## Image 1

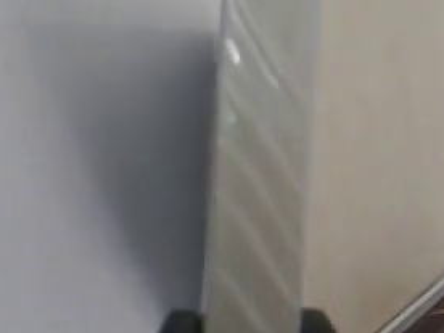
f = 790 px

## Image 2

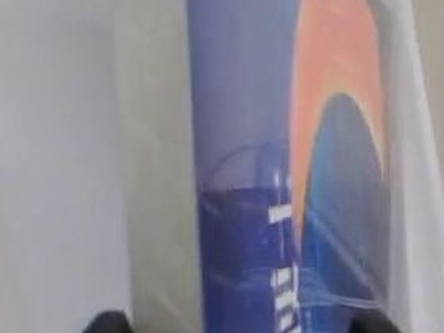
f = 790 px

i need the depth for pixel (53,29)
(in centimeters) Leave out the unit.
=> 23.6
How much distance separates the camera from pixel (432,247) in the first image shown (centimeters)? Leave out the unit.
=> 45.3
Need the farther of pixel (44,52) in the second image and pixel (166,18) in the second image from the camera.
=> pixel (44,52) in the second image
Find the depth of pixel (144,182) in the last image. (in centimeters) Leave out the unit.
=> 11.0
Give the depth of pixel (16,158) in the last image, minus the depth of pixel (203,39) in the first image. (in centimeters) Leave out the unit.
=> -8.0
